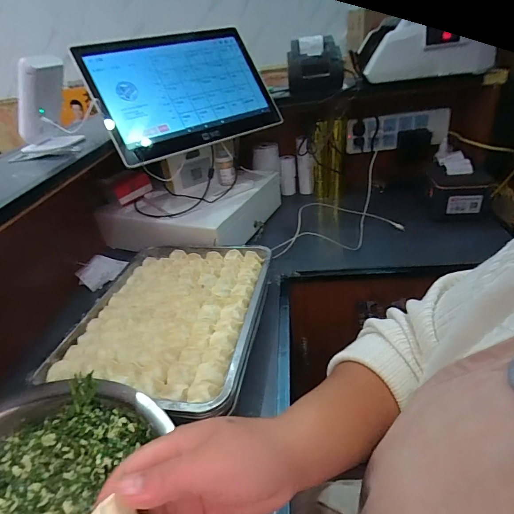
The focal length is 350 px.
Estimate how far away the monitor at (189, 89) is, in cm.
75.0
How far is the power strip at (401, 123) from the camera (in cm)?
99.6
